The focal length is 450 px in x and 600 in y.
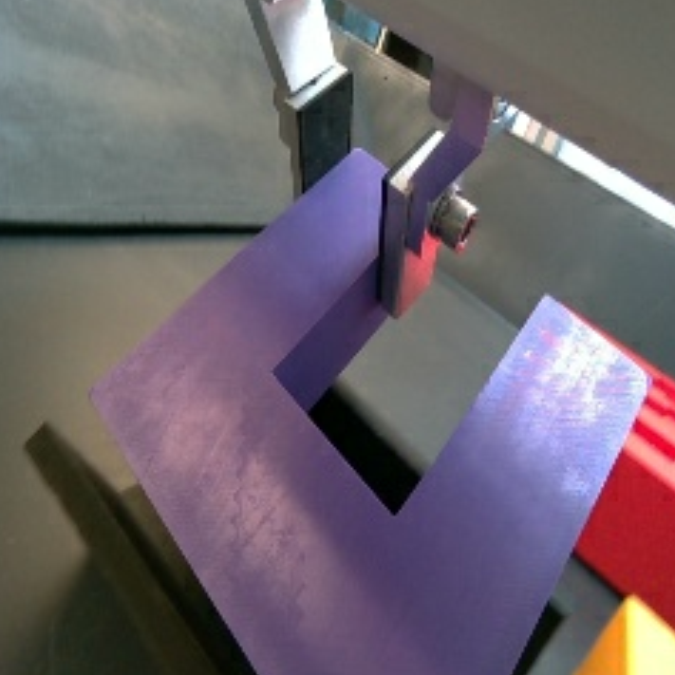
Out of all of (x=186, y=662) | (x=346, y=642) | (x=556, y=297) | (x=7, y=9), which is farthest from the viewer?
(x=556, y=297)

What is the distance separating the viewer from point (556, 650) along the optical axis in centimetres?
18.4

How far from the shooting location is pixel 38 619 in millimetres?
114

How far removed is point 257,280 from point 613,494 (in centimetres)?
19.3

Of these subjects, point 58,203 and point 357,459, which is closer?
point 357,459

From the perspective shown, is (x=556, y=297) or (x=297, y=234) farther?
(x=556, y=297)

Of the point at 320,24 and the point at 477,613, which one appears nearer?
the point at 477,613

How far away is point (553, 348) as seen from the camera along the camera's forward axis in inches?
6.50

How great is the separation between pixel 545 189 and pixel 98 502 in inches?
20.65

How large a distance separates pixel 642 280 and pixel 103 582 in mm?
528

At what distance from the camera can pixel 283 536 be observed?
0.446 feet

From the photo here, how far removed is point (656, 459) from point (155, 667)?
9.40 inches

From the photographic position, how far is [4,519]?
0.13 metres

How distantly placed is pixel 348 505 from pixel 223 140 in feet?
0.94

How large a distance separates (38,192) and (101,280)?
0.161ft

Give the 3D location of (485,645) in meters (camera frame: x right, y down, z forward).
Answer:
(0.041, 0.064, 0.122)

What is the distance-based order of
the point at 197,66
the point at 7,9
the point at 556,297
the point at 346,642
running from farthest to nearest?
the point at 556,297
the point at 197,66
the point at 7,9
the point at 346,642

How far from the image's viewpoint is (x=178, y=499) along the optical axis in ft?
0.46

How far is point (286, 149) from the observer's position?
1.410ft

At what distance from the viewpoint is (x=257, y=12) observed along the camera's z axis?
0.18 m

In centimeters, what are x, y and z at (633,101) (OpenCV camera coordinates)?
(5.5, -3.3, 8.2)

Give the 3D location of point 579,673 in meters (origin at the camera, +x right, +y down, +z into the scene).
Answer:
(0.094, 0.098, 0.170)

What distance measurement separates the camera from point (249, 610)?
12.7 centimetres
